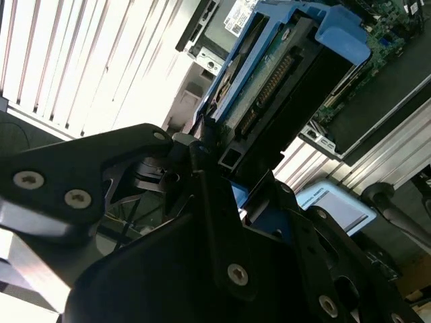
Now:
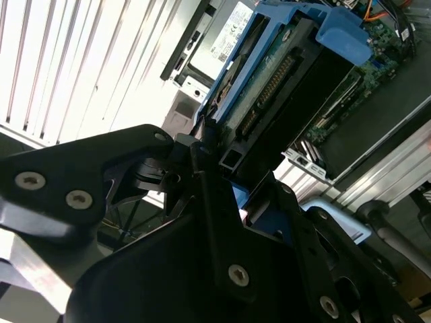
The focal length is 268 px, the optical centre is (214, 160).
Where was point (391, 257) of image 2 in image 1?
[392, 250]
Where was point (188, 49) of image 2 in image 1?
[204, 19]
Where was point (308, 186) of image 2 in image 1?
[315, 166]
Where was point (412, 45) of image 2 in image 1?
[420, 20]
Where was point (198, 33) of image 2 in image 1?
[213, 3]
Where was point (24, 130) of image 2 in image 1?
[34, 112]
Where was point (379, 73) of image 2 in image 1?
[386, 52]
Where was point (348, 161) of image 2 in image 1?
[357, 136]
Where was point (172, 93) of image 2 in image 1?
[181, 73]
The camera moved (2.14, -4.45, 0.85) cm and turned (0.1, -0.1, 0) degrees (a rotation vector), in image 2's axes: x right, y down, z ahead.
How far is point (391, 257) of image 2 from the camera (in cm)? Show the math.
Match in image 1: (392, 250)
Lens distortion: small
Corrected for the turn = (392, 250) rotated by (-0.1, 0.1, 0) degrees = (393, 251)
Parallax in y = 251 − 257 = -6 px, too small to triangulate
Depth by eye ≈ 202.2 cm
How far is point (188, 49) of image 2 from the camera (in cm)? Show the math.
Match in image 1: (204, 19)
Lens distortion: small
Corrected for the turn = (204, 19) rotated by (-0.1, 0.1, 0) degrees = (204, 20)
Parallax in y = 20 − 49 = -29 px
Pixels from centre = 20 − 160 = -140 px
Depth = (focal length × move down − pixels from centre × move ahead) / parallax = (268 × (-4.45) − (-140) × 0.85) / (-29) = (-1192.6 − (-119)) / (-29) = -1073.6 / (-29) = 37.0 cm
